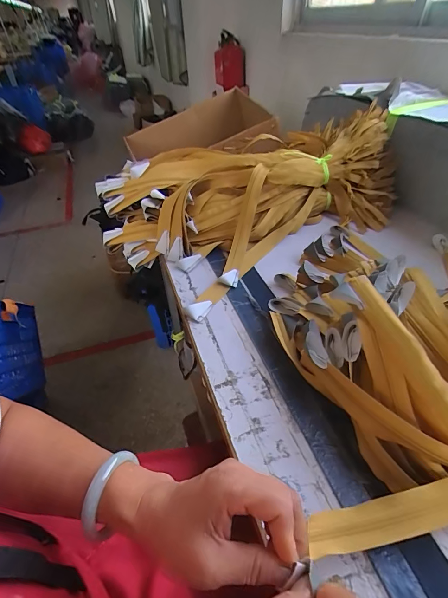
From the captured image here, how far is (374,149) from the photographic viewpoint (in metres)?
0.754

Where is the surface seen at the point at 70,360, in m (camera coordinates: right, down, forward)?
(-0.717, 0.287, 1.483)

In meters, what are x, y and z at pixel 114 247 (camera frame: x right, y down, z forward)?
(-0.252, -0.118, 0.733)

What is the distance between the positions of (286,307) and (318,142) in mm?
547

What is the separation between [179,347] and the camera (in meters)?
1.240

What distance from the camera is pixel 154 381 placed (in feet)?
4.458

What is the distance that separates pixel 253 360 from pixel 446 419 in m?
0.246

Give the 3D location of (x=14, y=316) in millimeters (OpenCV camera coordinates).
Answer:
(-655, 54, 995)

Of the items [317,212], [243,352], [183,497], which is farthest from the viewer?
[317,212]

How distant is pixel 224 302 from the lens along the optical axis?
0.590 m

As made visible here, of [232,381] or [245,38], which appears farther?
[245,38]

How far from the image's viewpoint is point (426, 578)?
0.295 metres

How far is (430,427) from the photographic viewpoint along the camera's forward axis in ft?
1.114

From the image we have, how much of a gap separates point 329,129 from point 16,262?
2109 millimetres

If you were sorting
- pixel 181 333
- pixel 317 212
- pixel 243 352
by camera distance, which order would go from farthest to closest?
pixel 181 333
pixel 317 212
pixel 243 352

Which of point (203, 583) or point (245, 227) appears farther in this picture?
point (245, 227)

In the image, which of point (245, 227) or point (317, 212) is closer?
point (245, 227)

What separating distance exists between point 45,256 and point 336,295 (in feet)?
7.127

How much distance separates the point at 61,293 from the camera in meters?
2.010

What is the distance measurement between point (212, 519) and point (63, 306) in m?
2.022

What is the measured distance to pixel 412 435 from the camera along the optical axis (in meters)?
0.326

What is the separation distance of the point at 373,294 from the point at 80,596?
424 mm

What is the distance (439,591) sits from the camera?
28.9 cm
